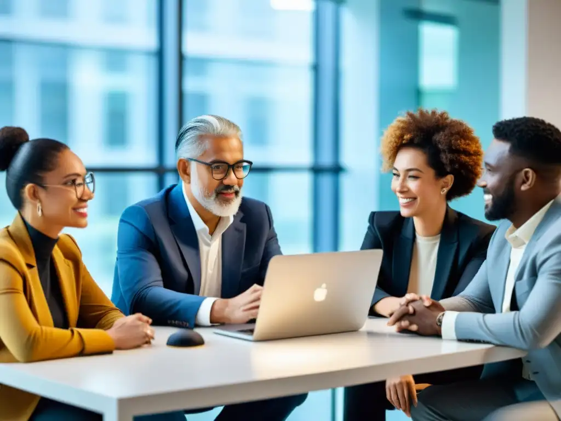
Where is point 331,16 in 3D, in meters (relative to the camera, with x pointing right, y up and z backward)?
(0.46, 1.75, -7.77)

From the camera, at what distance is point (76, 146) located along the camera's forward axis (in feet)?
21.5

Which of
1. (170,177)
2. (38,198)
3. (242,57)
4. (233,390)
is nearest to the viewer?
(233,390)

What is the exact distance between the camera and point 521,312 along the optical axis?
8.00ft

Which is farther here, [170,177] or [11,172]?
[170,177]

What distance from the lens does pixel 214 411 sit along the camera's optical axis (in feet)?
17.4

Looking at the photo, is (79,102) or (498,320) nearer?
(498,320)

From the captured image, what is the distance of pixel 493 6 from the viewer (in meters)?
7.24

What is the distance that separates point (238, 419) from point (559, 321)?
44.4 inches

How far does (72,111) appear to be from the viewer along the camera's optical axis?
6.64m

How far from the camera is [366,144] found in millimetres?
7605

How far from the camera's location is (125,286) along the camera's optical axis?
2871 millimetres

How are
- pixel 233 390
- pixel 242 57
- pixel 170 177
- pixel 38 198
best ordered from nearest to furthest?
pixel 233 390 → pixel 38 198 → pixel 170 177 → pixel 242 57

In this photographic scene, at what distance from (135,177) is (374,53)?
2.40 metres

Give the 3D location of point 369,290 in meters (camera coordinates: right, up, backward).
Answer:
(0.27, -0.25, -2.66)

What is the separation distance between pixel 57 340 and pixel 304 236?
5.79 metres

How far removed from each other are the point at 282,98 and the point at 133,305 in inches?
209

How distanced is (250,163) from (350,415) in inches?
38.1

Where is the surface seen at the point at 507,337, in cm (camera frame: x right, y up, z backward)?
(64, -36, -244)

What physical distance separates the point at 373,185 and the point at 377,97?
77 centimetres

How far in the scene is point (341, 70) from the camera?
7.75 meters

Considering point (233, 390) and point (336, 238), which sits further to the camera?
point (336, 238)

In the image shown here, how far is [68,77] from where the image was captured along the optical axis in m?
6.55
